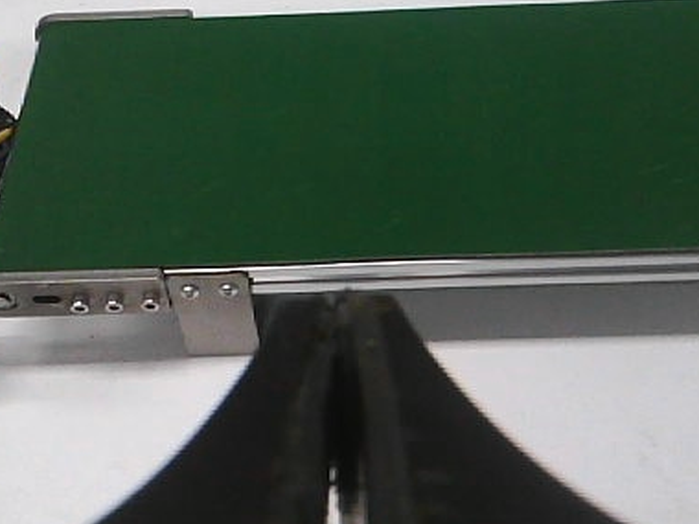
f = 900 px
Distance from camera to the spot at (538, 239): does it exceed 75 centimetres? no
Can you tell how far the spot at (455, 124) is from the camera? Round it. 41 centimetres
How far back from the lens is the spot at (267, 184)? Round it. 39 centimetres
Am I right that the spot at (91, 274) is closer to the camera than the spot at (481, 339), or not? yes
